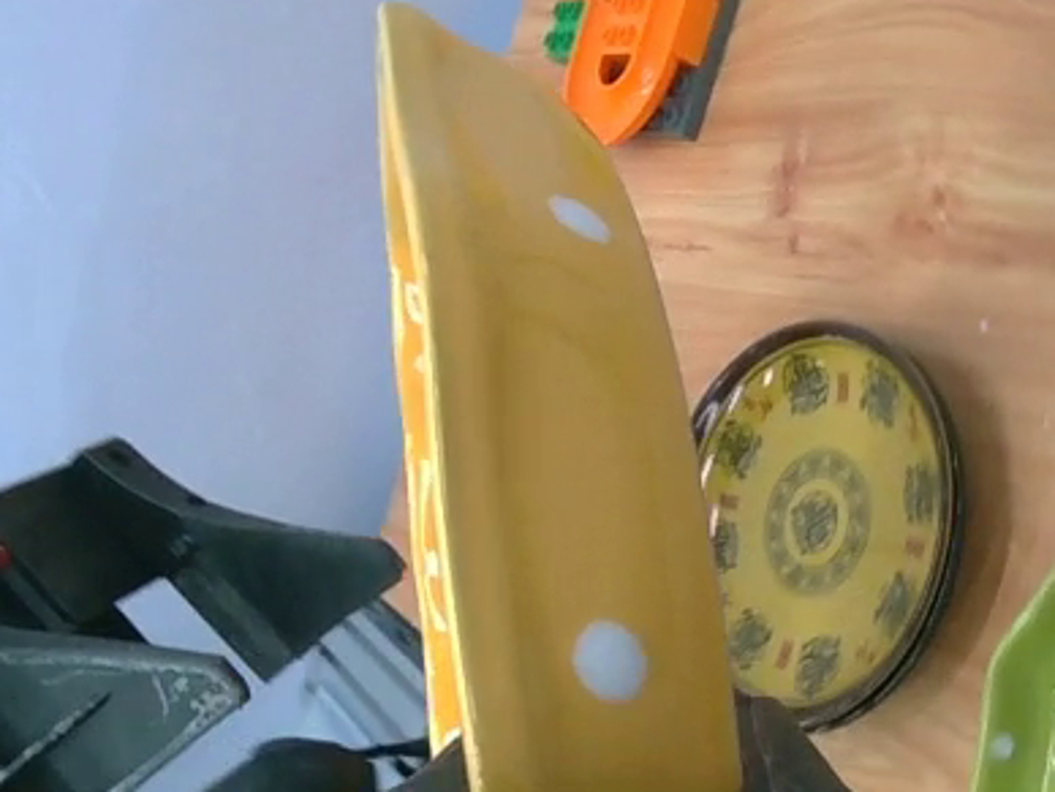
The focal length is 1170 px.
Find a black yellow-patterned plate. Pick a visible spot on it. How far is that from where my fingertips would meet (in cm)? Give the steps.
Where the fingertips would meet: at (648, 704), depth ≈ 14.9 cm
Black yellow-patterned plate: at (822, 431), depth ≈ 44.2 cm
Forward = object depth - fingertip depth = 44.2 - 14.9 = 29.3 cm
Right of the fingertips ≈ 5.4 cm
Down from the fingertips ≈ -6.8 cm
Total distance = √(forward² + right² + down²) = √(29.3² + 5.4² + (-6.8)²) = 30.6 cm
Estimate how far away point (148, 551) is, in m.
0.388
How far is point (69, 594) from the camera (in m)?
0.364
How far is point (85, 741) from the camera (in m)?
0.298
